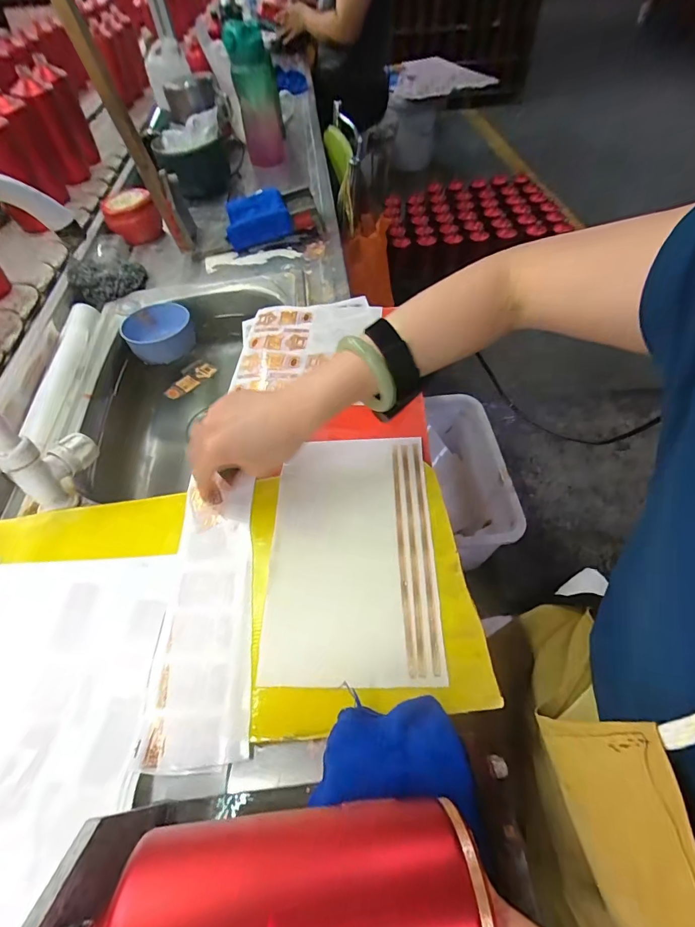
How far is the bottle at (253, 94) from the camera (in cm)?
91.3
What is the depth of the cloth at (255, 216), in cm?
79.1
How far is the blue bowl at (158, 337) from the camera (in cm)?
68.2
